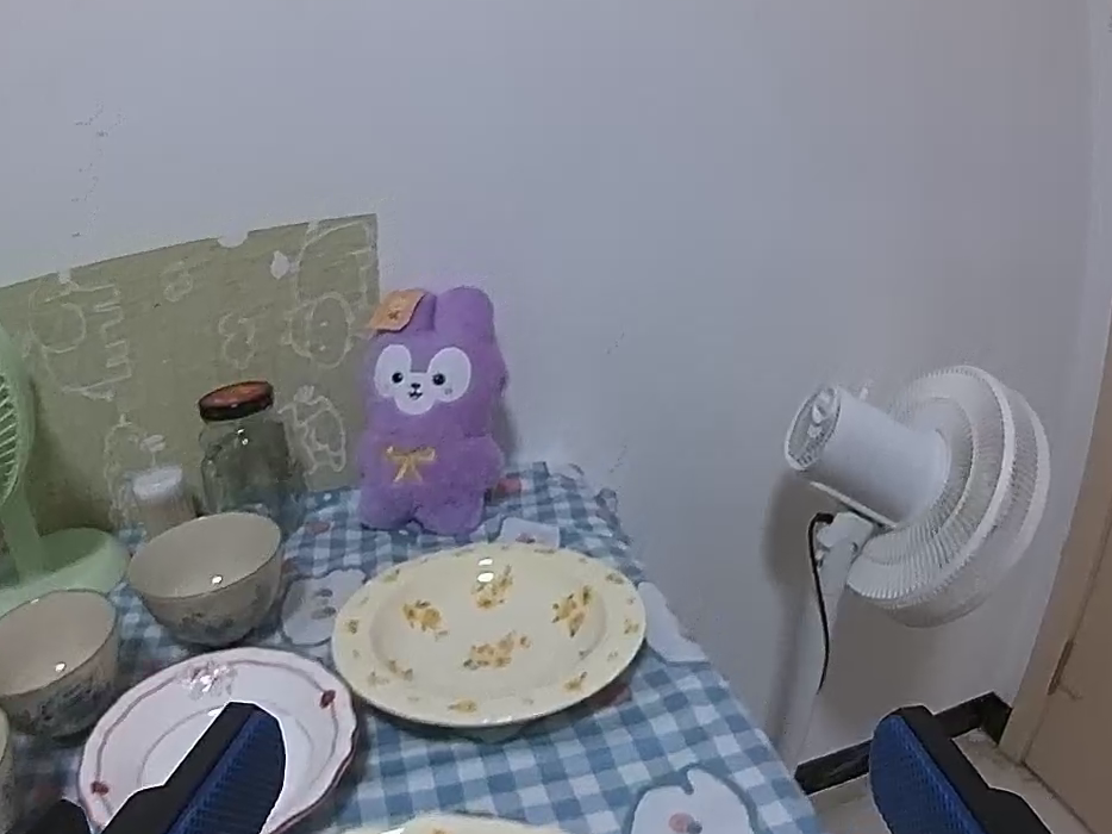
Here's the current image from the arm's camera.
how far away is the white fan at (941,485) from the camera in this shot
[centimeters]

68.0

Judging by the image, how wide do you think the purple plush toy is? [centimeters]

11.4

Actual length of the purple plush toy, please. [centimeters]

21.3

